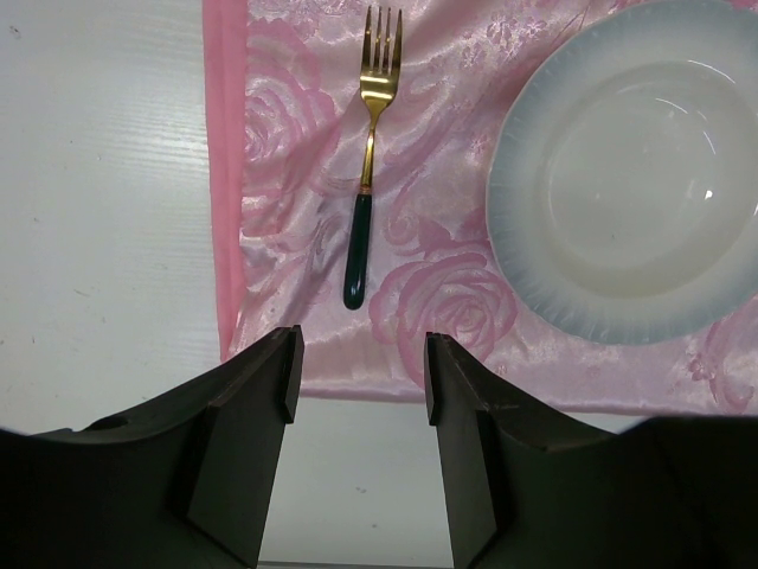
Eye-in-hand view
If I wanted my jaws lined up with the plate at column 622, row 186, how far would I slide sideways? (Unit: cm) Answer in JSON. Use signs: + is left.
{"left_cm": -16.9}

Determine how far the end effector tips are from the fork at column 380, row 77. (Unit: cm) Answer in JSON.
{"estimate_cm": 20.1}

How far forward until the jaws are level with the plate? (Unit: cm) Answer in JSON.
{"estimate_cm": 17.1}

